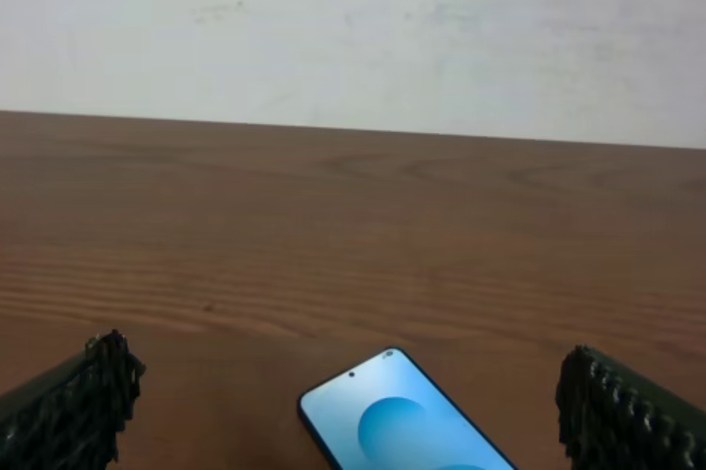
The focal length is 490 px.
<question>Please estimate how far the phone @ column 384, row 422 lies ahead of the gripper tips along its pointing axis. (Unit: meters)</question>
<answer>Roughly 0.109m</answer>
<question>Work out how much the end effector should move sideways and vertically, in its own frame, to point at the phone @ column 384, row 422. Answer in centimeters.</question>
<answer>Right: 2.0cm; down: 14.7cm</answer>
